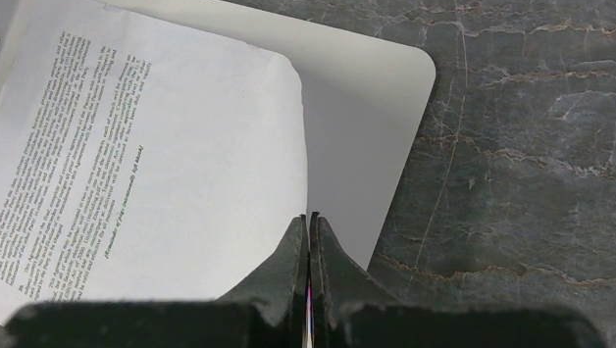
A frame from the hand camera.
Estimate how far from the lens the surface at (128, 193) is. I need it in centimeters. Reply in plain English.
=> In this image, the depth of the surface at (128, 193) is roughly 24.4 centimeters.
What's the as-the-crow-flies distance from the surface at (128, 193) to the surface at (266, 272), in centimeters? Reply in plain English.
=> The estimated distance from the surface at (266, 272) to the surface at (128, 193) is 17.8 centimeters.
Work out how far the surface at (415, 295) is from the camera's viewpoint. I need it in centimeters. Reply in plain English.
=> The depth of the surface at (415, 295) is 19.3 centimeters.
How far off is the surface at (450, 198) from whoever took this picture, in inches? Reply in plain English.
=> The camera is separated from the surface at (450, 198) by 7.5 inches.
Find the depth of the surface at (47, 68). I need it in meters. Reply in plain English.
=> The distance from the camera to the surface at (47, 68) is 0.269 meters.
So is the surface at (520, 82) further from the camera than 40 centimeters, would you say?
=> nope
